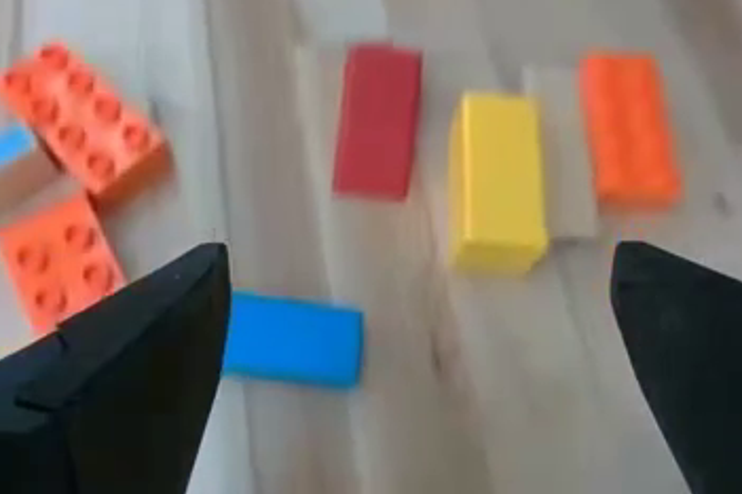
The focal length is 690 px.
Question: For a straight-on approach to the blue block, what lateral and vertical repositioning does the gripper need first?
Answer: Translate 3.1 centimeters left and 7.9 centimeters down.

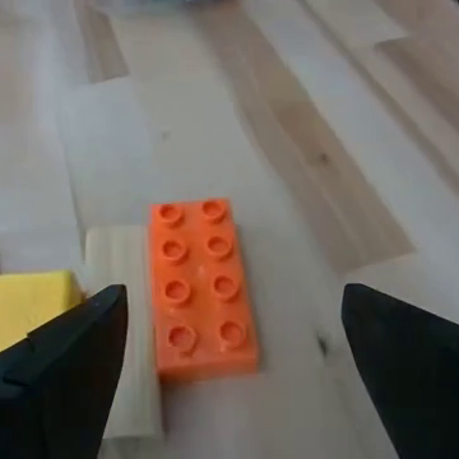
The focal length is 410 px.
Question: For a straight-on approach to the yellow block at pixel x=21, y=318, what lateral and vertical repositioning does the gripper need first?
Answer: Translate 6.3 centimeters left and 1.1 centimeters down.

